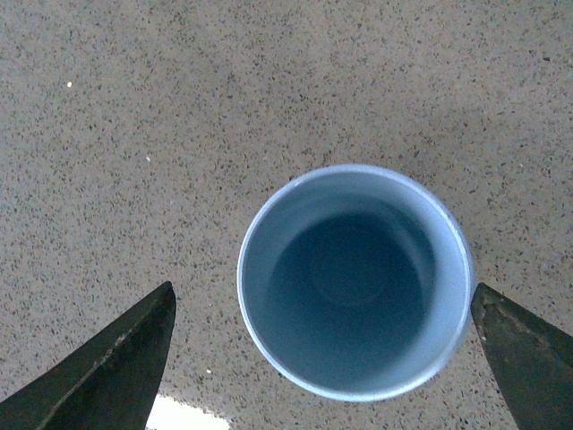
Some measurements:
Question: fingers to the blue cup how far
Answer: The blue cup is located 4.7 inches from the end effector's fingertips.

